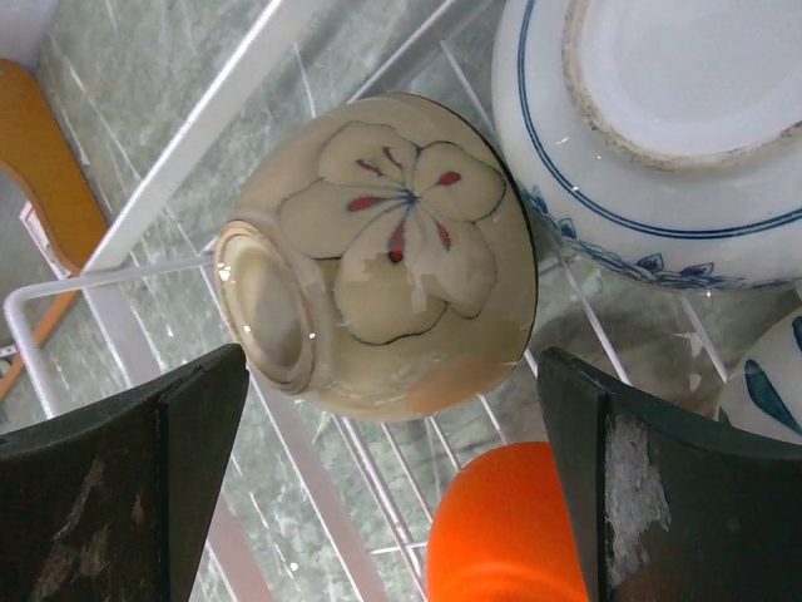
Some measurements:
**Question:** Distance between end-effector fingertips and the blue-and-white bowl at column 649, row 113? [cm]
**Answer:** around 9.2 cm

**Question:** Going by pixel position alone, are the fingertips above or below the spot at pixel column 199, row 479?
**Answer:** above

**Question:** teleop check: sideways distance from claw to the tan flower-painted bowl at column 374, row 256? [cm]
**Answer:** left by 0.6 cm

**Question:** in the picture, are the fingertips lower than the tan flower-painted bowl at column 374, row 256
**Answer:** yes

